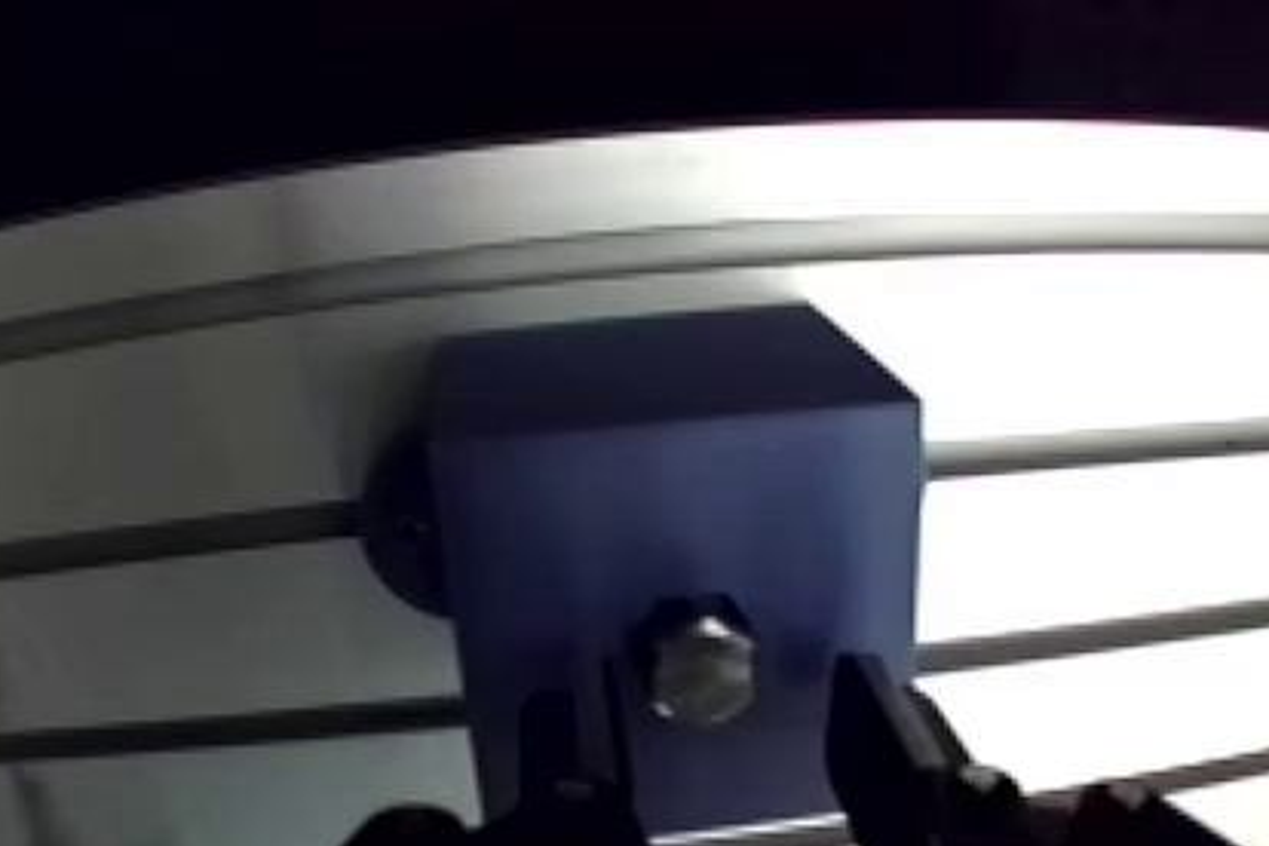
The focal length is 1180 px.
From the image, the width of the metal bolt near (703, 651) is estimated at 1.6 cm.
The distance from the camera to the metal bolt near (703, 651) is 17.6 cm.
